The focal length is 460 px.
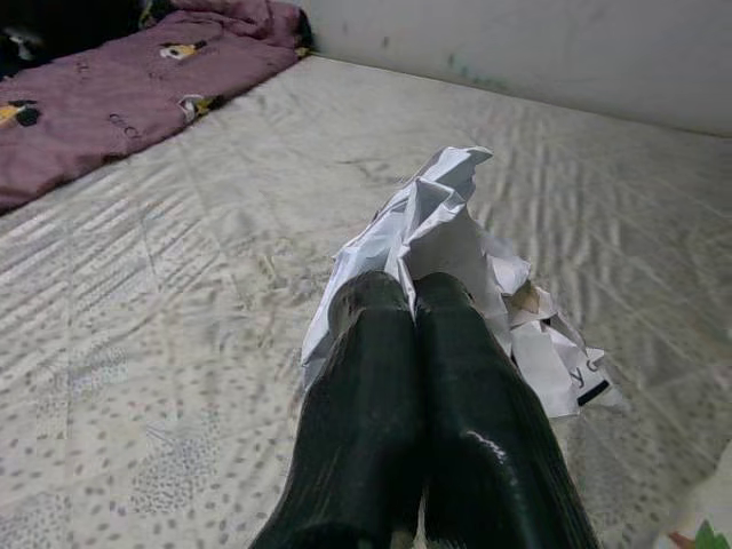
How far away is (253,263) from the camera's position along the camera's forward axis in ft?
2.035

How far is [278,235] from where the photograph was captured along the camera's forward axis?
671 mm

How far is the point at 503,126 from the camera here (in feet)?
3.298

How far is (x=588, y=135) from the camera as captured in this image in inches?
39.63

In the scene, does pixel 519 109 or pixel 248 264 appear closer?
pixel 248 264

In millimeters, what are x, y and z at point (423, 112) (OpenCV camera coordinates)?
(128, -354, 1030)

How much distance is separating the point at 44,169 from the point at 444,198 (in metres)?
0.811

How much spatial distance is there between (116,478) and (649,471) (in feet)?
1.612

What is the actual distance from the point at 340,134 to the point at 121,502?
72.7 centimetres

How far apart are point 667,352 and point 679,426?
10.3 centimetres

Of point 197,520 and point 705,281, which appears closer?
point 197,520

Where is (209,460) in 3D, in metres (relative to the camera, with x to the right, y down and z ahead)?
(-0.142, 0.171, 0.418)

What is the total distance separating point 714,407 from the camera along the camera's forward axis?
0.508 meters

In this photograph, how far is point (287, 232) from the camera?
677mm

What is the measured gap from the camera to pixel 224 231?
669 mm

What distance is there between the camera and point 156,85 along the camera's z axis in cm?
97.3

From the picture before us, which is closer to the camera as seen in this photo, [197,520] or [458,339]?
[458,339]

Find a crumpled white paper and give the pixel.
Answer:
(459, 246)
